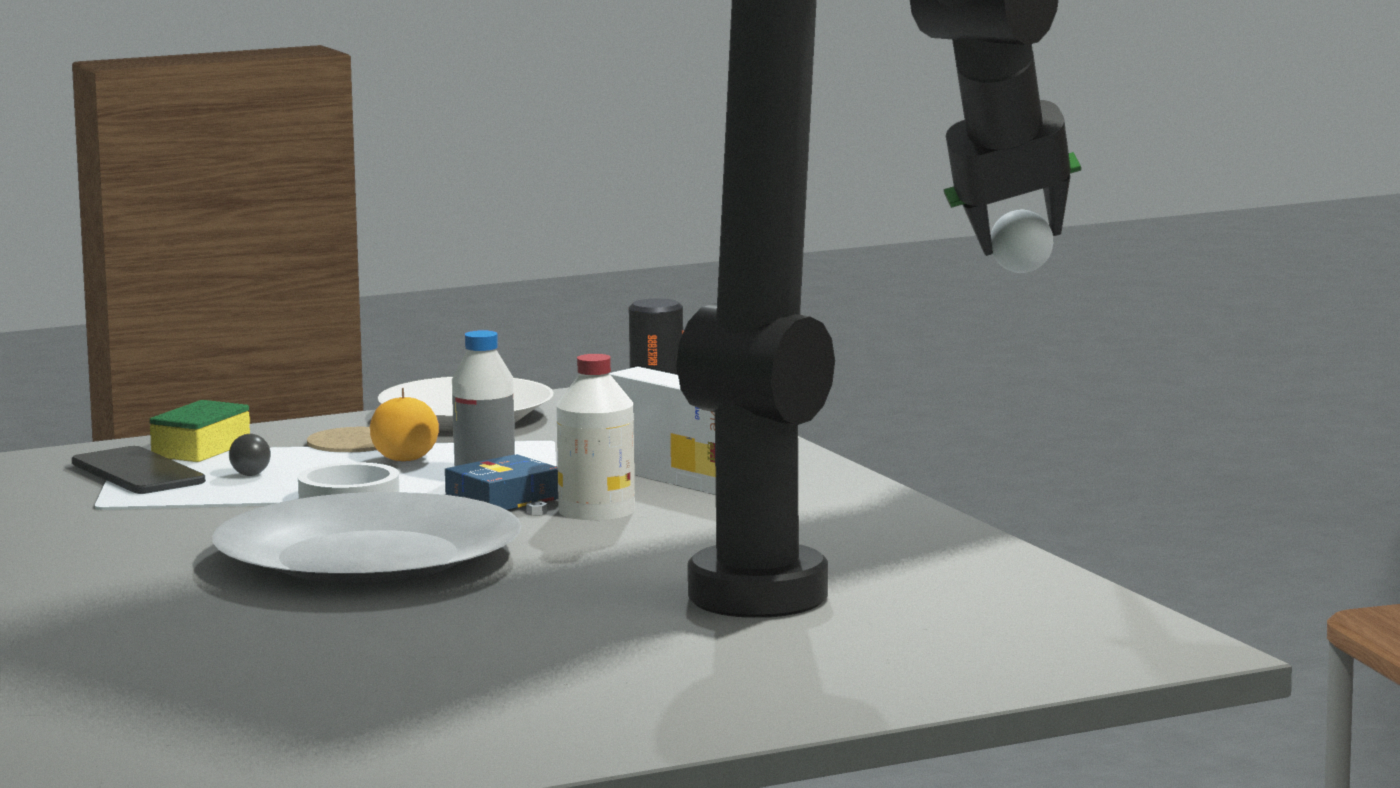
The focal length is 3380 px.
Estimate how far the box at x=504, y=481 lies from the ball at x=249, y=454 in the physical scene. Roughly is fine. approx. 1 ft
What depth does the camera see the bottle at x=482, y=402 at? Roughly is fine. approx. 10 ft
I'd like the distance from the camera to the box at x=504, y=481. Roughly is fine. approx. 10 ft
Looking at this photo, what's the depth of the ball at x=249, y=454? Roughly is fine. approx. 10 ft
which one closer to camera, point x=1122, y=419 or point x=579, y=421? point x=579, y=421
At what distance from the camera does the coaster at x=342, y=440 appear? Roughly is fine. approx. 11 ft
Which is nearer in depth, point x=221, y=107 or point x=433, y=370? point x=221, y=107
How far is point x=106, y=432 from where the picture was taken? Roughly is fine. approx. 20 ft
